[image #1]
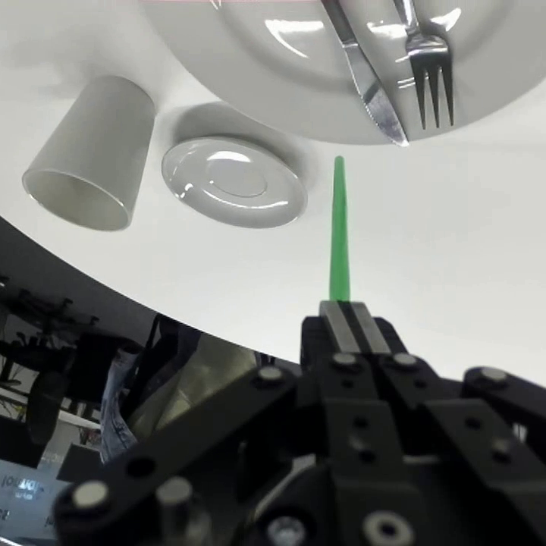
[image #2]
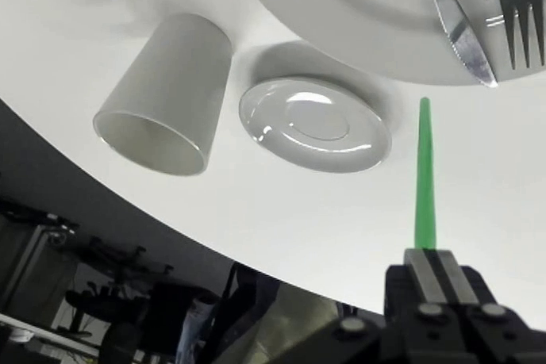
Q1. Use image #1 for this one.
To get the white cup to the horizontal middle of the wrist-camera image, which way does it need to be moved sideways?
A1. right

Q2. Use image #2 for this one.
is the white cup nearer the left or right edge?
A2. left

